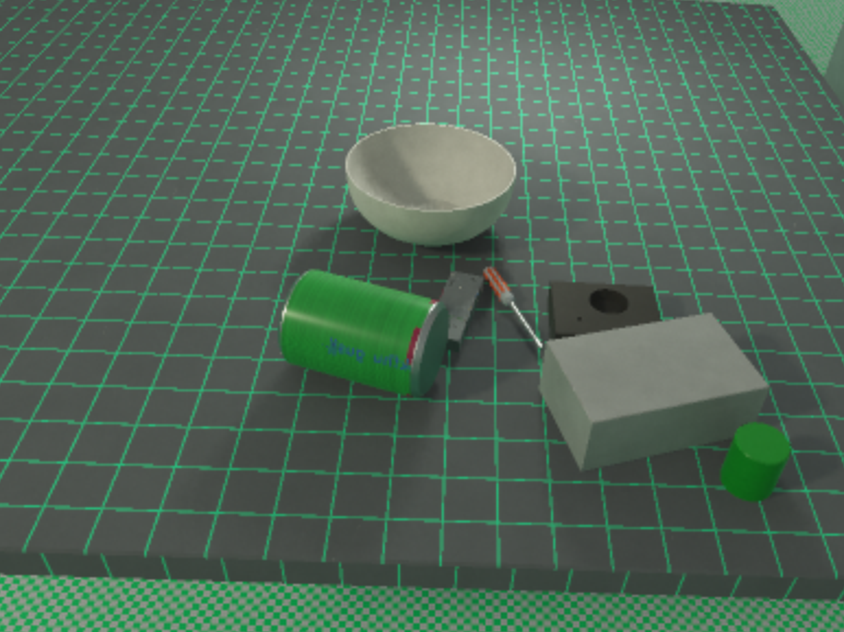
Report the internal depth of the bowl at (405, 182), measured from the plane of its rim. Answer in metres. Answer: 0.061 m
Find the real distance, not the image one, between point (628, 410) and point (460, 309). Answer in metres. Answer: 0.189 m
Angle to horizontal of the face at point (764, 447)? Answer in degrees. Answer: 0 degrees
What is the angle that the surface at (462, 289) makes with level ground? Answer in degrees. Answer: 0 degrees
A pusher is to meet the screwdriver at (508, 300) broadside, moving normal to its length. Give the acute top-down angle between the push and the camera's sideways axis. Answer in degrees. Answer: 21 degrees
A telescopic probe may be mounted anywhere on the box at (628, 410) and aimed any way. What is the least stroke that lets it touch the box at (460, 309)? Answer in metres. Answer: 0.073 m
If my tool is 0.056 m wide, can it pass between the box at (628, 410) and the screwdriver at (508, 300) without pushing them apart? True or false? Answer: false
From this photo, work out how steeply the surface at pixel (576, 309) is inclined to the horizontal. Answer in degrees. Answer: 0 degrees
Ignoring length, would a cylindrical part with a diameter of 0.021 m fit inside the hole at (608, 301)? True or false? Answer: true
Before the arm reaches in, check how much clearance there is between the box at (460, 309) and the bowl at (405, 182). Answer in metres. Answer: 0.027 m
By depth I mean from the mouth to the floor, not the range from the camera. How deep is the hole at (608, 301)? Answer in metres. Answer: 0.012 m
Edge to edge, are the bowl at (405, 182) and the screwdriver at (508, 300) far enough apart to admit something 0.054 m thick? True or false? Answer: false
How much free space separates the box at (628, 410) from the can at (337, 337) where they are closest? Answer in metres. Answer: 0.077 m
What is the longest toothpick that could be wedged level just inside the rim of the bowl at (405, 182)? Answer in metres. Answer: 0.151 m
